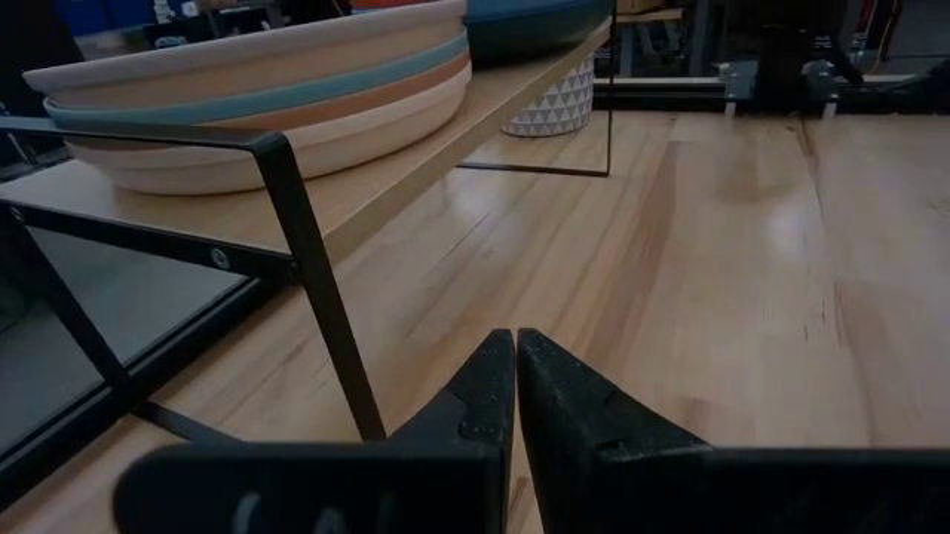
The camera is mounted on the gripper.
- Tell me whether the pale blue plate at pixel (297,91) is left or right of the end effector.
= left
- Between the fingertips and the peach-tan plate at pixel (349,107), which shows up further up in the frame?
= the peach-tan plate at pixel (349,107)
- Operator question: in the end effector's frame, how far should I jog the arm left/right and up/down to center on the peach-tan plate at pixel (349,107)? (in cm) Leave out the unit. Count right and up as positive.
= [-5.5, 5.2]
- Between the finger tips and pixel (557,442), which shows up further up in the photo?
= the finger tips
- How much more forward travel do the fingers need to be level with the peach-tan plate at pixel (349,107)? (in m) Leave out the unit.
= 0.080
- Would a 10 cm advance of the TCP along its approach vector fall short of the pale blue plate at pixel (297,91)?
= no
